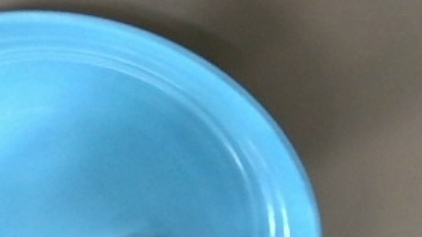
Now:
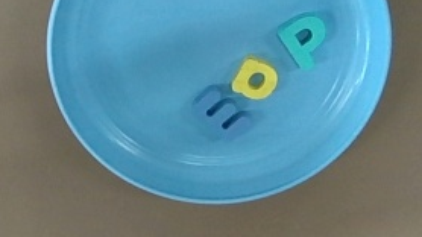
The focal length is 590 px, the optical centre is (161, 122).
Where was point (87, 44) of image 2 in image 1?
out of view
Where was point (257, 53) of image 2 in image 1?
out of view
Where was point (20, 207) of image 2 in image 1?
out of view
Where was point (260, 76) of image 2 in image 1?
out of view
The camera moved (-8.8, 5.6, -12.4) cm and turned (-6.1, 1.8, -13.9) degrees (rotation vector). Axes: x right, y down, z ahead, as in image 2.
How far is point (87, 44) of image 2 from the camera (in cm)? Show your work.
In image 1: out of view, so can't triangulate
Depth by eye ≈ 35.0 cm
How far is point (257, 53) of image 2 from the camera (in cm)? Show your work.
In image 1: out of view, so can't triangulate
Depth by eye ≈ 35.6 cm
